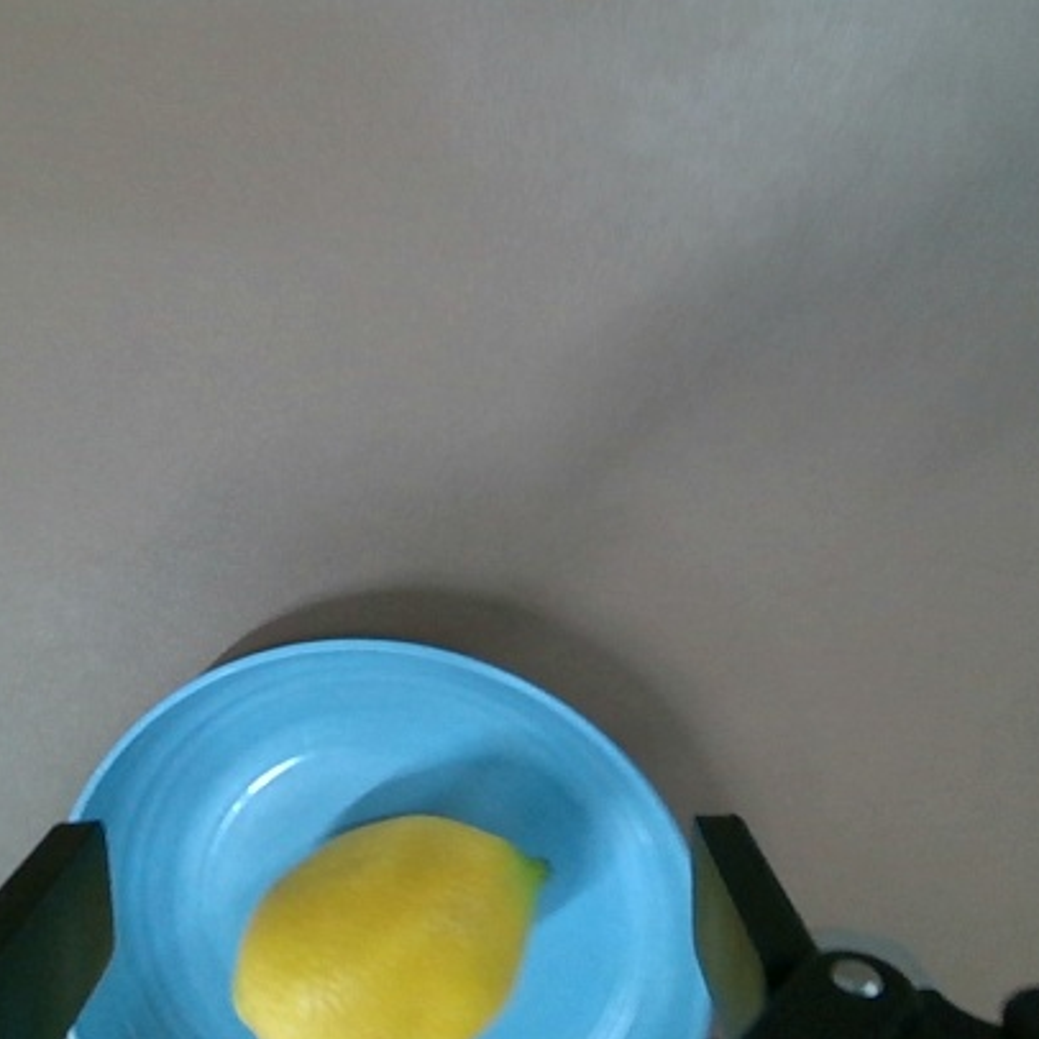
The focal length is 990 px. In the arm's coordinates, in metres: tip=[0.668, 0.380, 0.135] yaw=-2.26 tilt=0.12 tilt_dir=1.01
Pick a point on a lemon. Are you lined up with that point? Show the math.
Lemon: pixel (380, 953)
Spot straight below the gripper: (481, 615)
Gap right in the picture ≈ -0.022 m
Gap up in the picture ≈ -0.074 m
Picture right, in the arm's axes = (cos(yaw), sin(yaw)) = (cos(-2.26), sin(-2.26)) = (-0.636, -0.772)
Picture up, in the arm's axes = (-sin(yaw), cos(yaw)) = (0.772, -0.636)
Move = gap right × picture right + gap up × picture up = -0.022 × (-0.636, -0.772) + (-0.074) × (0.772, -0.636) = (-0.043, 0.064) m
New position = tip + move = (0.668, 0.380) + (-0.043, 0.064) = (0.625, 0.444) m
Distance to move = √((-0.043)² + 0.064²) = 0.077 m
Lined up (within 0.02 m)? 0.077 ≥ 0.02, so no
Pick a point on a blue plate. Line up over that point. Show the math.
Blue plate: pixel (290, 748)
Spot straight below the gripper: (481, 615)
Gap right in the picture ≈ -0.057 m
Gap up in the picture ≈ -0.039 m
Picture right, in the arm's axes = (cos(yaw), sin(yaw)) = (cos(-2.26), sin(-2.26)) = (-0.636, -0.772)
Picture up, in the arm's axes = (-sin(yaw), cos(yaw)) = (0.772, -0.636)
Move = gap right × picture right + gap up × picture up = -0.057 × (-0.636, -0.772) + (-0.039) × (0.772, -0.636) = (0.006, 0.069) m
New position = tip + move = (0.668, 0.380) + (0.006, 0.069) = (0.674, 0.449) m
Distance to move = √(0.006² + 0.069²) = 0.069 m
Lined up before the move (within 0.02 m)? 0.069 ≥ 0.02, so no
